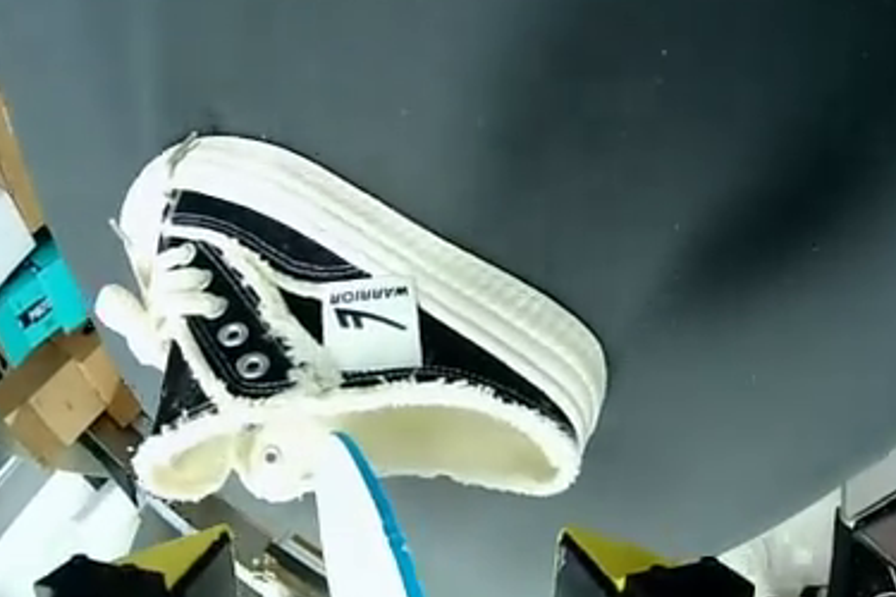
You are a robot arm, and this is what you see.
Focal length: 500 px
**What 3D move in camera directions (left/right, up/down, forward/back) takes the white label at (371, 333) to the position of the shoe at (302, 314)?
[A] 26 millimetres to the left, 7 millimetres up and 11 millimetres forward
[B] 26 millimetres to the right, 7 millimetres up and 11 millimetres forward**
A

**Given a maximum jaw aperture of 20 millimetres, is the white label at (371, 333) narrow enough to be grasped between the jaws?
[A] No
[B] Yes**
A

